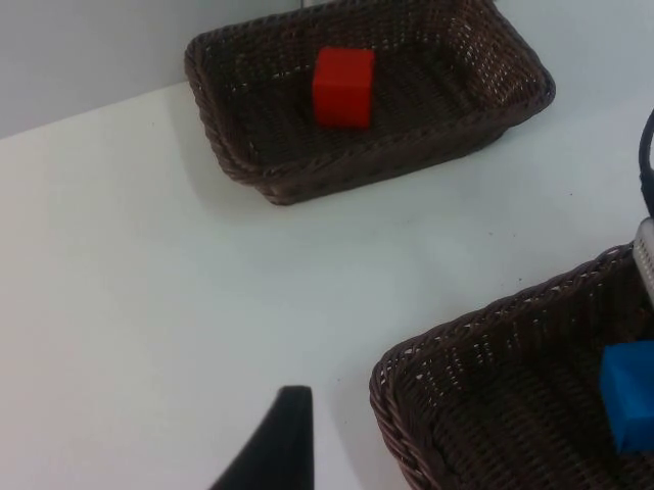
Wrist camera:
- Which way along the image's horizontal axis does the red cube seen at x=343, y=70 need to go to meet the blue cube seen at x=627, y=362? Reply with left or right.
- Right
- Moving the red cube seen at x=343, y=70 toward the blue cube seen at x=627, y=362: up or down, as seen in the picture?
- Down
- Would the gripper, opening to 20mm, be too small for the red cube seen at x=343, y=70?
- Yes
